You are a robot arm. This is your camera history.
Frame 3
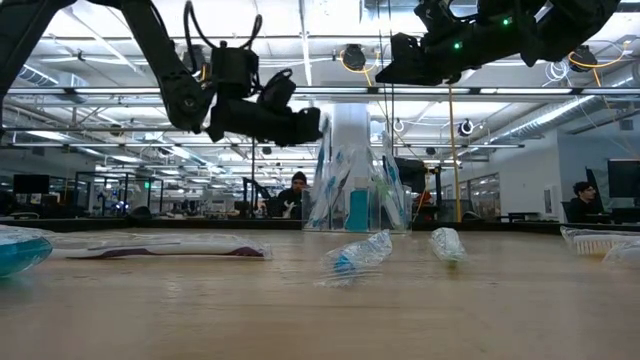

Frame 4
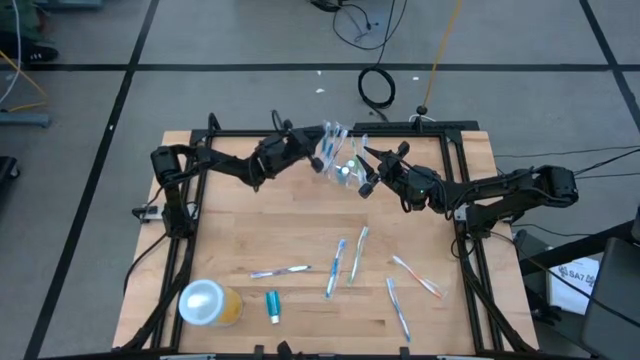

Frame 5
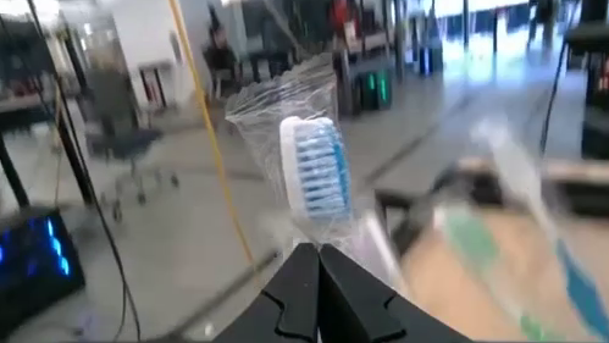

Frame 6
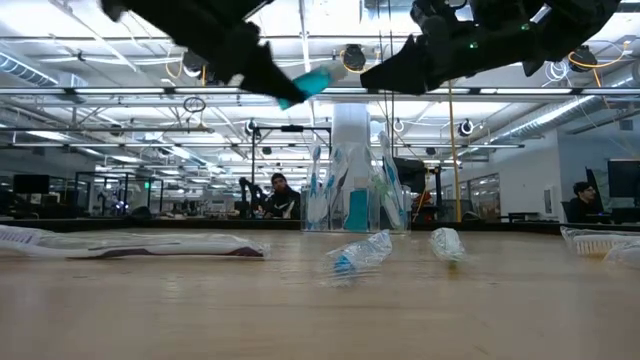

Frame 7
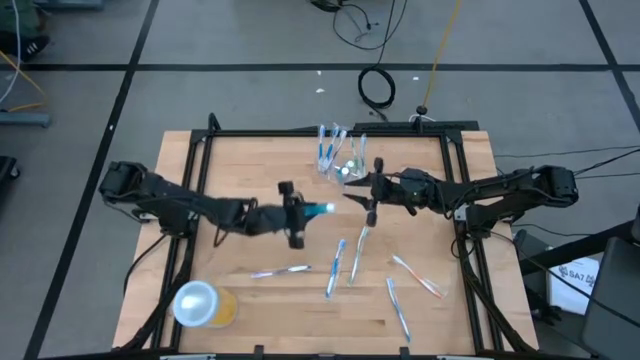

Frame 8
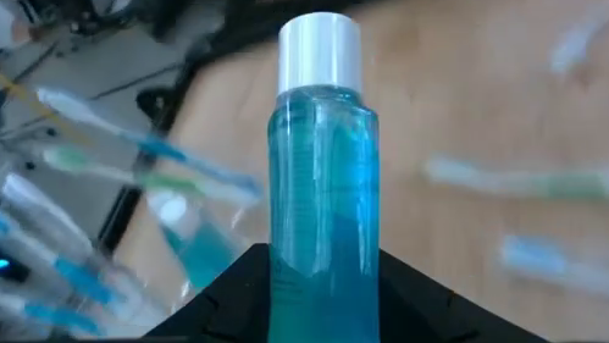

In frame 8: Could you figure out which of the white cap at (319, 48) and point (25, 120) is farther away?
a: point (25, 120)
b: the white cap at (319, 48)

a

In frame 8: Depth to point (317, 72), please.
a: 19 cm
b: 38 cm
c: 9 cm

c

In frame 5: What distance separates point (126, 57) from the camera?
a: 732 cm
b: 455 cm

b

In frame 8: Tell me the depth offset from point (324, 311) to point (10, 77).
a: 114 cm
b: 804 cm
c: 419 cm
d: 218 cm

c

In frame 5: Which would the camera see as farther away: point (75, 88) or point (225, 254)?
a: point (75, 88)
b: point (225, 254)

a

